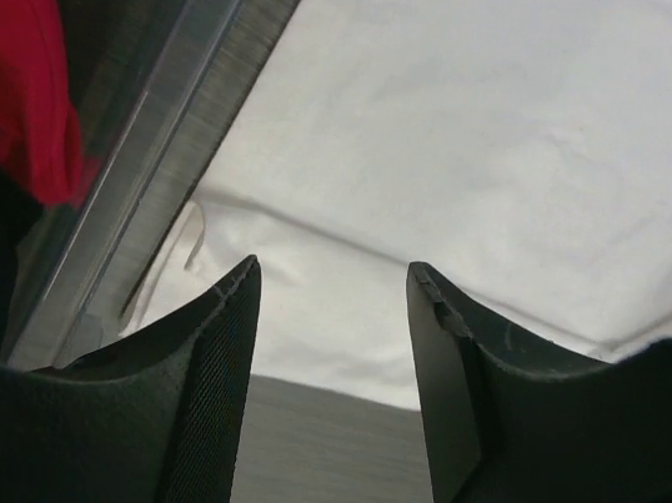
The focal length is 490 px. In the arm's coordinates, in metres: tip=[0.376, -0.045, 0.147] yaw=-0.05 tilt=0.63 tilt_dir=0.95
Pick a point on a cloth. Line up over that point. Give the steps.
Cloth: pixel (6, 78)
Going straight down, the gripper lands at: (251, 159)
Gap right in the picture: about -0.093 m
Gap up in the picture: about 0.051 m
Picture right, in the arm's axes = (cos(yaw), sin(yaw)) = (cos(-0.05), sin(-0.05)) = (0.999, -0.050)
Picture up, in the arm's axes = (-sin(yaw), cos(yaw)) = (0.050, 0.999)
Move = gap right * picture right + gap up * picture up = -0.093 * (0.999, -0.050) + 0.051 * (0.050, 0.999) = (-0.090, 0.056) m
Target = tip + move = (0.376, -0.045) + (-0.090, 0.056) = (0.286, 0.011) m
Length of the move = sqrt((-0.090)^2 + 0.056^2) = 0.106 m
Lined up before the move (within 0.02 m)? 0.106 >= 0.02, so no
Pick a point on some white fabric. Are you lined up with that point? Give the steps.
White fabric: pixel (499, 97)
Going straight down, the gripper lands at: (251, 159)
Gap right in the picture: about 0.155 m
Gap up in the picture: about 0.026 m
Picture right, in the arm's axes = (cos(yaw), sin(yaw)) = (cos(-0.05), sin(-0.05)) = (0.999, -0.050)
Picture up, in the arm's axes = (-sin(yaw), cos(yaw)) = (0.050, 0.999)
Move = gap right * picture right + gap up * picture up = 0.155 * (0.999, -0.050) + 0.026 * (0.050, 0.999) = (0.156, 0.018) m
Target = tip + move = (0.376, -0.045) + (0.156, 0.018) = (0.532, -0.027) m
Length of the move = sqrt(0.156^2 + 0.018^2) = 0.157 m
Lined up (within 0.02 m)? 0.157 >= 0.02, so no
